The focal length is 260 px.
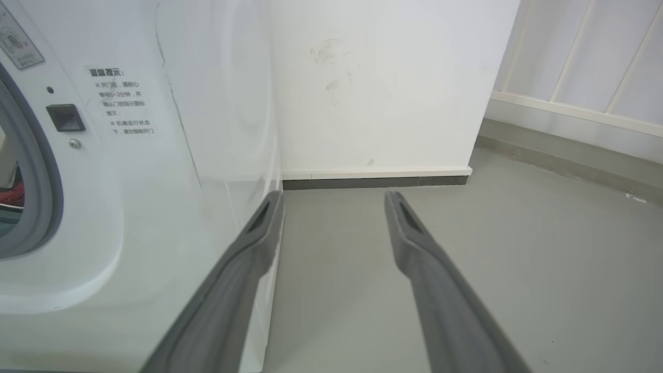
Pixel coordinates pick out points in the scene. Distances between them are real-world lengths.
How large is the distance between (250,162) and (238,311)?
368 millimetres

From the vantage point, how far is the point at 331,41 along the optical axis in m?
0.70

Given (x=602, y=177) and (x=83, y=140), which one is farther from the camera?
(x=602, y=177)

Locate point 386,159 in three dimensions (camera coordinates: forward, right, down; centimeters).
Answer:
(90.0, 19.7, -8.5)

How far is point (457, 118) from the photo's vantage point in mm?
831

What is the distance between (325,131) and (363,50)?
0.26 m

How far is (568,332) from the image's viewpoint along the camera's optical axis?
20.45 inches

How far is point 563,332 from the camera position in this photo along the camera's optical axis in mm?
521

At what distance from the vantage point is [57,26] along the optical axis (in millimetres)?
147

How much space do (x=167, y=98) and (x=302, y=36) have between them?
2.041 feet

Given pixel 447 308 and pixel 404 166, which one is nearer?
pixel 447 308

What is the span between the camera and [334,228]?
783 millimetres

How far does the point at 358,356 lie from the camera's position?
486 millimetres

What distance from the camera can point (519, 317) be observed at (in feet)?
1.80

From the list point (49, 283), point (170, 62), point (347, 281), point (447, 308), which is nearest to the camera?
point (447, 308)

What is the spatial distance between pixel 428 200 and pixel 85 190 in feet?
2.90

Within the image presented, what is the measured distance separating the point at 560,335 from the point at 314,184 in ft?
2.52

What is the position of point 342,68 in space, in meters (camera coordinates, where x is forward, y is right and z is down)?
(0.740, 0.036, -0.336)

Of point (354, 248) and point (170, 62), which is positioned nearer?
point (170, 62)

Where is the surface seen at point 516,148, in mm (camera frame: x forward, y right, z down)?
(1169, 865, -164)

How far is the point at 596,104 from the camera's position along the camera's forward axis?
1124mm

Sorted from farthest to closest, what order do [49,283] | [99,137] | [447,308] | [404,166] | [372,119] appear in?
[404,166] → [372,119] → [49,283] → [99,137] → [447,308]

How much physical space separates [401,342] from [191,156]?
522 millimetres
